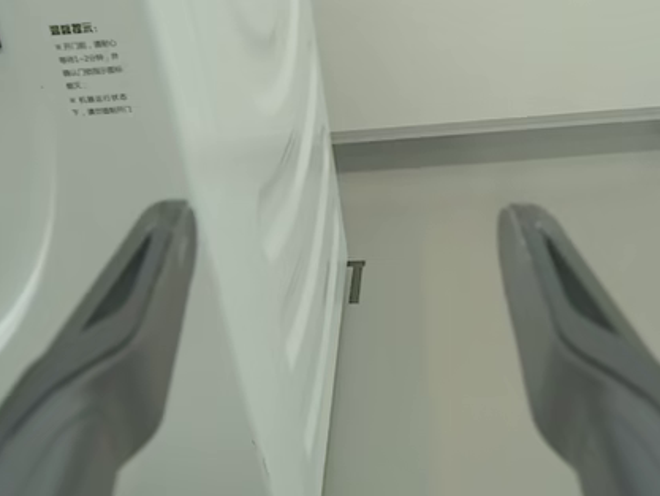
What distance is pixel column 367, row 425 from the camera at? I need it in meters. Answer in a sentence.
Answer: The z-distance from the camera to pixel column 367, row 425 is 0.736 m.
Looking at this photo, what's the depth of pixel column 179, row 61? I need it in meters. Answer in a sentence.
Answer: The depth of pixel column 179, row 61 is 0.347 m.
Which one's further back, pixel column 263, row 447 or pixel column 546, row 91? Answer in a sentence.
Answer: From the camera's viewpoint, the farther of pixel column 263, row 447 and pixel column 546, row 91 is pixel column 546, row 91.
